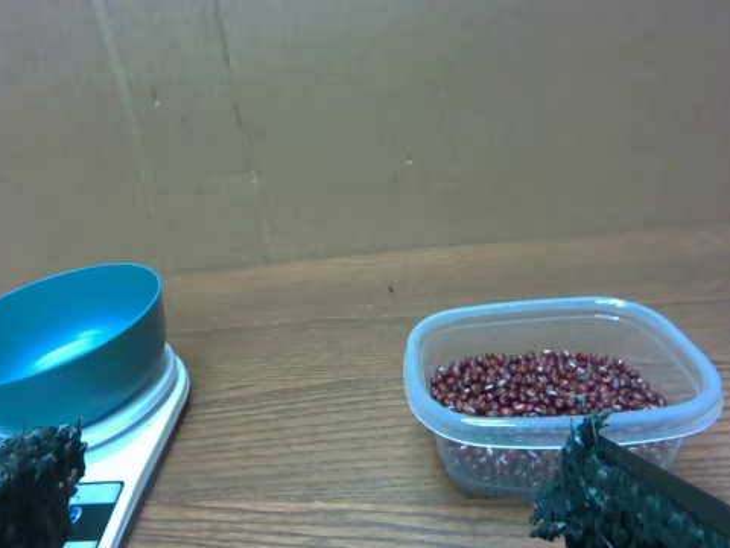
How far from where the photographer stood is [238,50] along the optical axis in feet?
1.763

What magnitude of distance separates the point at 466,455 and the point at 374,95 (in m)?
0.413

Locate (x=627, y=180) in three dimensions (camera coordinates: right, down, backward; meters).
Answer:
(0.298, -0.107, -0.588)

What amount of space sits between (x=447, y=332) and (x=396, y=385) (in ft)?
0.265

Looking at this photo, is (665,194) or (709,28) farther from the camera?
(665,194)

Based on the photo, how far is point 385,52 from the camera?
1.758 feet

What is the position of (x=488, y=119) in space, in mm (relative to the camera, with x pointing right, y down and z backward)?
(137, -173, -564)

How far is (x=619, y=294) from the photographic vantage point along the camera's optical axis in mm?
482

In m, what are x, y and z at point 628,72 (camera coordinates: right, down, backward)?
(0.276, -0.212, -0.539)

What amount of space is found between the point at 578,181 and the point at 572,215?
4.1 cm

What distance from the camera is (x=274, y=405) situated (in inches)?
15.38

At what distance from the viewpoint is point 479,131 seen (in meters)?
0.570

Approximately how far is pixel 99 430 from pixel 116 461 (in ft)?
0.085

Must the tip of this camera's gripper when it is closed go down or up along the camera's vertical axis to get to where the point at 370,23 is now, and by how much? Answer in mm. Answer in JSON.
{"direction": "up", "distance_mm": 300}

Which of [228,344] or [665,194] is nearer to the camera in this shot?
[228,344]

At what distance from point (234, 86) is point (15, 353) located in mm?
357

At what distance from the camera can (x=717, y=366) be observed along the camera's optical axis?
1.244ft

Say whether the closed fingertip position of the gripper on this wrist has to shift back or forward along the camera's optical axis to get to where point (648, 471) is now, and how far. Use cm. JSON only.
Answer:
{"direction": "back", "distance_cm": 1.7}

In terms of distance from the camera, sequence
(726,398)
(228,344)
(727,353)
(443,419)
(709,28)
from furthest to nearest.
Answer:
1. (709,28)
2. (228,344)
3. (727,353)
4. (726,398)
5. (443,419)

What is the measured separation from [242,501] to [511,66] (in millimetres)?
492

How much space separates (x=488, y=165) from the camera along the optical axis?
1.922 feet

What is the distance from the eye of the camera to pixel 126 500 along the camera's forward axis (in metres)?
0.294

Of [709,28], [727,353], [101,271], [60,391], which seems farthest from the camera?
[709,28]

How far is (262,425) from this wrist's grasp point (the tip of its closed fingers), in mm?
297

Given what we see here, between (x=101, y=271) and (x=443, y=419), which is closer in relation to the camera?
(x=443, y=419)

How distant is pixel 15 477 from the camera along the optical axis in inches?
2.78

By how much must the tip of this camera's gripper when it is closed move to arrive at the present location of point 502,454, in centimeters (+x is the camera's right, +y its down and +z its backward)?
(8.0, 6.0, -16.9)
